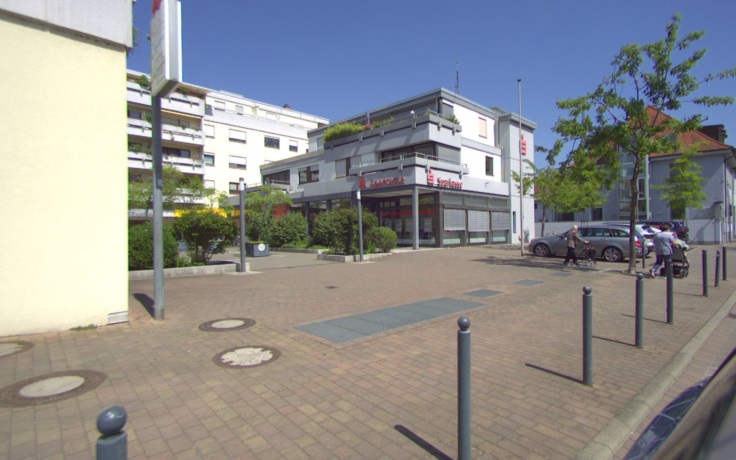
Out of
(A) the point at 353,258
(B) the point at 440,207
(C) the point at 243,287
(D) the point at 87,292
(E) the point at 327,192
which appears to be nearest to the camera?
(D) the point at 87,292

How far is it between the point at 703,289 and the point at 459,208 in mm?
14688

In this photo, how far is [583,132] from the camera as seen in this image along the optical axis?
41.0 ft

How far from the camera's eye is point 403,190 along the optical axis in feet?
73.7

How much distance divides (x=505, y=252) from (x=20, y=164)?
18.3 m

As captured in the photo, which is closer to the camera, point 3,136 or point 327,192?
point 3,136

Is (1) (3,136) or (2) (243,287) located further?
(2) (243,287)

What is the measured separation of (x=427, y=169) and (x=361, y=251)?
740 cm

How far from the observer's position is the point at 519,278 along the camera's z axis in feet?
34.8

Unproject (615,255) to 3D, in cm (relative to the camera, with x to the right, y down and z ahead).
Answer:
(1005, 101, 1565)

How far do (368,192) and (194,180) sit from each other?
21888 mm

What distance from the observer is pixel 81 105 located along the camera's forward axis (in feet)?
17.0

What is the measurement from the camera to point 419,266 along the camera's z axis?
13591mm

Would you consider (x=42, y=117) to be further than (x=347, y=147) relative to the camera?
No

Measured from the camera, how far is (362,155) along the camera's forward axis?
86.6ft

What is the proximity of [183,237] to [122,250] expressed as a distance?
776 centimetres

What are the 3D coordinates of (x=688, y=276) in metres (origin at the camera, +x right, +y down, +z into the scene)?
(9.21, 1.29, 11.08)

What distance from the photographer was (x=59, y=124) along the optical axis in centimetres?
501

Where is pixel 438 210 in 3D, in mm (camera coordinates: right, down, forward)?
(4083, -1112, 22382)

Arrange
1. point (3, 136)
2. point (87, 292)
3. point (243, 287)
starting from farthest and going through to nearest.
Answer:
point (243, 287) > point (87, 292) > point (3, 136)

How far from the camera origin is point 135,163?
3200 centimetres

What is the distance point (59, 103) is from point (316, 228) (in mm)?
18742

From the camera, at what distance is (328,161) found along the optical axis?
95.3ft
